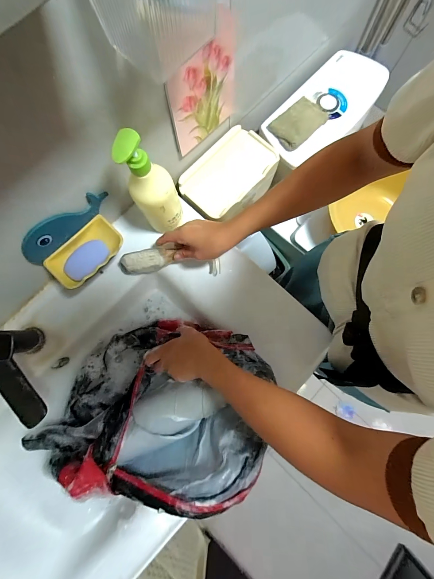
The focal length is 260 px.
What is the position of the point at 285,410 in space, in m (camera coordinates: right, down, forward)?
(0.081, 0.142, 0.299)

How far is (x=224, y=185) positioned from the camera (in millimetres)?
646

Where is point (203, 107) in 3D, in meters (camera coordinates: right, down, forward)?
(-0.024, -0.331, 0.465)

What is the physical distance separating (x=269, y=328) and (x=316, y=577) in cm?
142.4

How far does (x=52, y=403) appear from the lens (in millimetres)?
507

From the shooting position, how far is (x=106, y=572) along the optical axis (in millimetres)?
439

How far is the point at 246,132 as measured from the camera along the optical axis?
0.593 metres

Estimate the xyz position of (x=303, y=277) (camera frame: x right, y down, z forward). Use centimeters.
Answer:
(19.9, -2.6, 58.9)

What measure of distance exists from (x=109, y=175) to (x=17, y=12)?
0.287m

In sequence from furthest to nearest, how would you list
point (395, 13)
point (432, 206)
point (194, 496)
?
point (395, 13) > point (194, 496) > point (432, 206)

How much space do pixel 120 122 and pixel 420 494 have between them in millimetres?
526

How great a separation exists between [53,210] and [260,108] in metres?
0.537

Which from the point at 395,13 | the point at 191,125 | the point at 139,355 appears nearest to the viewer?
the point at 191,125

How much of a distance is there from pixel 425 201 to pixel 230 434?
15.27 inches

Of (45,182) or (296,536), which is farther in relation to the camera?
(296,536)

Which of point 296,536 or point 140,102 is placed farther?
point 296,536

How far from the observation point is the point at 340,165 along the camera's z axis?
1.142 feet

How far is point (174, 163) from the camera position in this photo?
537 millimetres

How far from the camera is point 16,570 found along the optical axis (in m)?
0.449

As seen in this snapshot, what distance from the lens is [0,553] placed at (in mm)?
453

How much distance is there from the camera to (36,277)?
0.472 meters

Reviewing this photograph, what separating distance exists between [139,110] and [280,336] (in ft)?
1.443

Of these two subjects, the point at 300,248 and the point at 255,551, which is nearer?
the point at 300,248
